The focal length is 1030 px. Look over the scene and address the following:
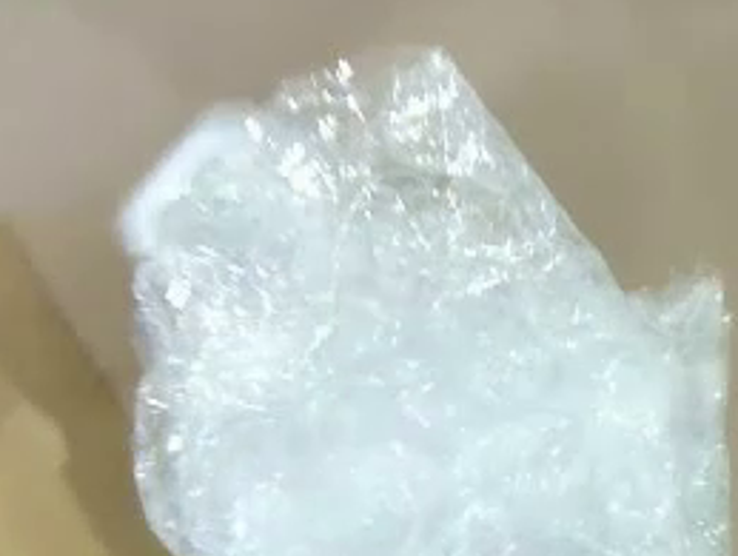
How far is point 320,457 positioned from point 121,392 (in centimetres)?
45.9

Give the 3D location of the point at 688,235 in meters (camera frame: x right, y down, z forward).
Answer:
(0.145, -0.022, 0.460)

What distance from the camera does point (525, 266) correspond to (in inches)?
3.77

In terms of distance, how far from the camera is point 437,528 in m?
0.096

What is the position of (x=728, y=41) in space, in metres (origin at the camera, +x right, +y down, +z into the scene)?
(0.159, -0.112, 0.445)

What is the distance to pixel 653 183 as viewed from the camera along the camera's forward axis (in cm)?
46.1

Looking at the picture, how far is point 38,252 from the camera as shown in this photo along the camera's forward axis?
1.760 feet

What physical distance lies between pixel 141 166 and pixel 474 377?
1.461ft

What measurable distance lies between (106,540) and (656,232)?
0.949 feet

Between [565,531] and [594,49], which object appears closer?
[565,531]

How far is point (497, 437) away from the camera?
3.75 inches

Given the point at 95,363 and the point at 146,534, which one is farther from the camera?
the point at 95,363

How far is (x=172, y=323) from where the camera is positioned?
10.1cm

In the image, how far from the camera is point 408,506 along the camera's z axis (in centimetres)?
9.6

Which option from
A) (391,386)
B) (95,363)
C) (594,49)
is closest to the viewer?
(391,386)

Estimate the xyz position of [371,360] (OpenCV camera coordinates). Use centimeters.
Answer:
(0.0, 0.8, 9.6)

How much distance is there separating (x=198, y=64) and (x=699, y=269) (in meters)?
0.260

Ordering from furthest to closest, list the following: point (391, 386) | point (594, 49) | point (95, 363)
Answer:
point (95, 363)
point (594, 49)
point (391, 386)

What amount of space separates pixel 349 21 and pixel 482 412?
0.413 m

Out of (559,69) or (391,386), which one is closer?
(391,386)

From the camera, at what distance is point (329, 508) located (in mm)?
98

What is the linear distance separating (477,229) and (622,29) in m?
0.391

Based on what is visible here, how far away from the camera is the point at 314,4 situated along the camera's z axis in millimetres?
488
